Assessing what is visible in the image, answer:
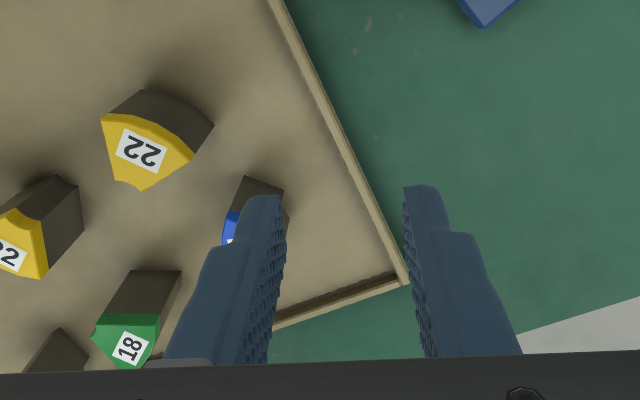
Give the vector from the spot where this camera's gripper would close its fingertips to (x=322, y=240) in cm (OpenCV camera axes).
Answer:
(-0.6, 1.5, 10.8)

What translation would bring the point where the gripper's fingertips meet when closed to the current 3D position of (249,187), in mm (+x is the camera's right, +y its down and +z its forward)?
(-39, -12, 83)

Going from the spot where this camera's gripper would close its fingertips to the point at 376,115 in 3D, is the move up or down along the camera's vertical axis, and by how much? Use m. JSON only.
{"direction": "up", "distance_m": 0.045}

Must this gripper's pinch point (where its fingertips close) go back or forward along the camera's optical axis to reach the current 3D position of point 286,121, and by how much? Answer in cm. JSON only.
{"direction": "forward", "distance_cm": 8.1}

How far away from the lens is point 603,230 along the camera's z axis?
0.881 feet

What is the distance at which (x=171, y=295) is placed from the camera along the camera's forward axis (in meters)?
0.266

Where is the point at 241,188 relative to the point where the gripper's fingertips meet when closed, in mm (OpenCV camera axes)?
(-42, -11, 79)

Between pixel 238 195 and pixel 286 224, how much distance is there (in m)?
0.032

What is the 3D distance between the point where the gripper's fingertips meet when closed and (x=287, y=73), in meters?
0.096

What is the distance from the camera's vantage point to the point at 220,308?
110 mm

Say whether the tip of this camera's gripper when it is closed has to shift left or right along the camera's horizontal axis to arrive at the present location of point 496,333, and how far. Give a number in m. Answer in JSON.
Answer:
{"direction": "right", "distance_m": 0.025}

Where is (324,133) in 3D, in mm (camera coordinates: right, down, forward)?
(2, -30, 246)

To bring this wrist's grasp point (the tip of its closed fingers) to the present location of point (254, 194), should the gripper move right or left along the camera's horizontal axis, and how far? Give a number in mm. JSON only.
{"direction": "left", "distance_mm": 37}

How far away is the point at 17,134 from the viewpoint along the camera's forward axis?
0.830ft

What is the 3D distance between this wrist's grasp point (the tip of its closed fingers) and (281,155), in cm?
9.6

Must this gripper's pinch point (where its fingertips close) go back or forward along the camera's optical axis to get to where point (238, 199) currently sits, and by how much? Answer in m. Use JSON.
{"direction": "forward", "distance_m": 0.069}

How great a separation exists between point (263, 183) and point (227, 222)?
4.4 centimetres

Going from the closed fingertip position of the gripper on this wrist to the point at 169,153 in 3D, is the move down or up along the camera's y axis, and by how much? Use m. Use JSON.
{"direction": "up", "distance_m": 0.023}

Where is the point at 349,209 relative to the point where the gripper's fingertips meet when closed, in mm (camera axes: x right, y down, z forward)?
(7, -1, 99)
